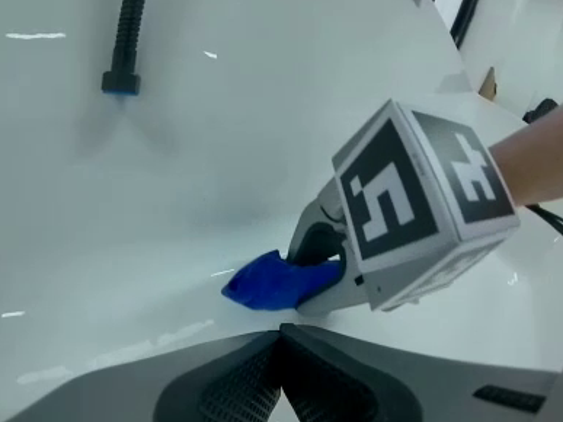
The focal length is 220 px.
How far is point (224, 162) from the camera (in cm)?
18.4
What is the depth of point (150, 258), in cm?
17.5
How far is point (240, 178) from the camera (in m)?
0.201
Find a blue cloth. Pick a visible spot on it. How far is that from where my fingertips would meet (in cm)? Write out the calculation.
Where the fingertips would meet: at (292, 325), depth ≈ 11.0 cm
Blue cloth: at (269, 284), depth ≈ 19.0 cm
Ahead = object depth - fingertip depth = 19.0 - 11.0 = 8.0 cm
Right of the fingertips ≈ -1.4 cm
Down from the fingertips ≈ -0.1 cm
Straight-line distance = √(ahead² + right² + down²) = √(8.0² + (-1.4)² + (-0.1)²) = 8.1 cm
